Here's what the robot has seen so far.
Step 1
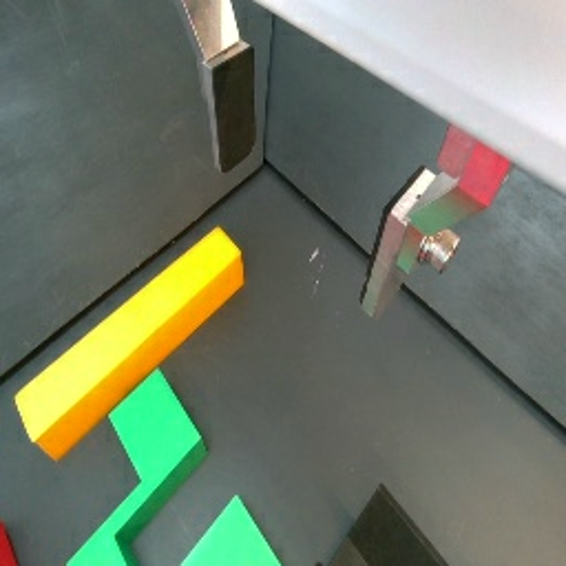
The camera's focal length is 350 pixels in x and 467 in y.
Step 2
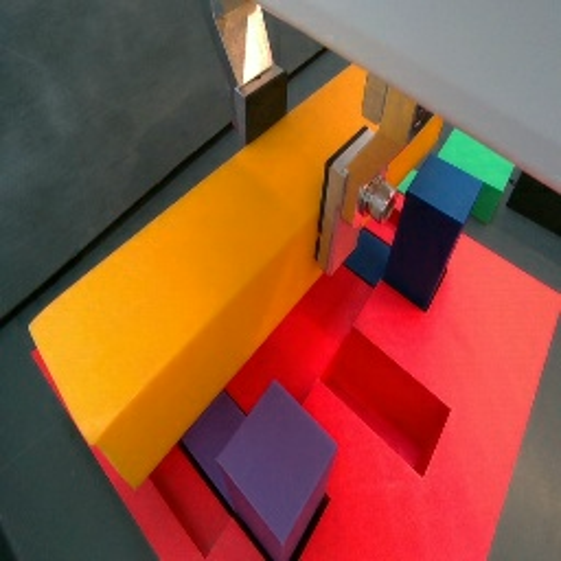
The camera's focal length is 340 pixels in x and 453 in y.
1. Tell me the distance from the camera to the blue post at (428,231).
17.9 centimeters
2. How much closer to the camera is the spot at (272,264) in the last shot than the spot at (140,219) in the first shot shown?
24.6 centimeters
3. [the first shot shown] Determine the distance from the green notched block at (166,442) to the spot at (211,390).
5.9 centimeters
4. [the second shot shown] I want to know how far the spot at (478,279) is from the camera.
21.8 centimeters
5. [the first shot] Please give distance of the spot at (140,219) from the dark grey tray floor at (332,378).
22.8 centimeters
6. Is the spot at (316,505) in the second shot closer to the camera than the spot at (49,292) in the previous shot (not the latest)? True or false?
True
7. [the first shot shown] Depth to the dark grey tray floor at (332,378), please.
31.1 centimeters
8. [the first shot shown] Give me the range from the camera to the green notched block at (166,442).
25.5 centimeters
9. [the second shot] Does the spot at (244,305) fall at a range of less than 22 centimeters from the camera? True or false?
True
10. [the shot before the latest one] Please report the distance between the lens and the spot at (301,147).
41.2 centimeters
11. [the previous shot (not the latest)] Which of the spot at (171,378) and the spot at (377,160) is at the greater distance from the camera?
The spot at (377,160)
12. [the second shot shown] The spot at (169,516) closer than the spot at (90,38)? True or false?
True
